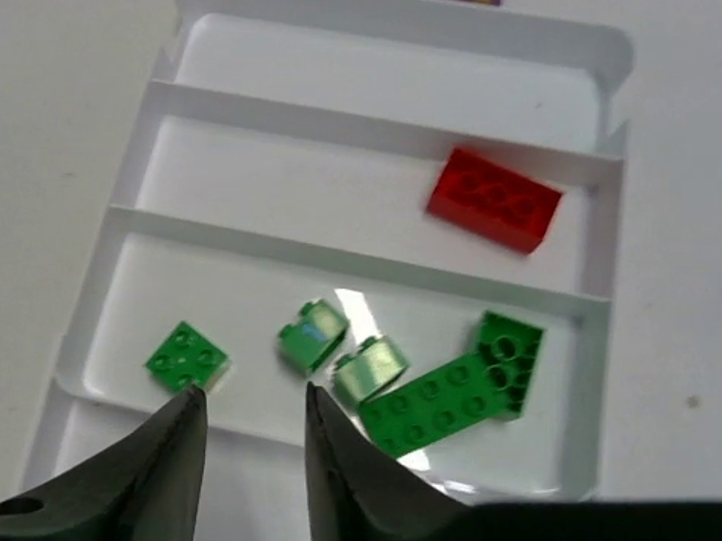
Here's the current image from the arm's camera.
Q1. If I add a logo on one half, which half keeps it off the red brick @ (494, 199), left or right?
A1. left

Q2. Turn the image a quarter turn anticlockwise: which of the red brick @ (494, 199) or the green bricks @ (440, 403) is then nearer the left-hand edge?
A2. the red brick

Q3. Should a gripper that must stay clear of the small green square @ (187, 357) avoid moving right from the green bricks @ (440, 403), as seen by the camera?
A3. no

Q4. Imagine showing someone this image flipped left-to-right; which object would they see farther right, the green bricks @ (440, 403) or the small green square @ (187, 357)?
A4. the small green square

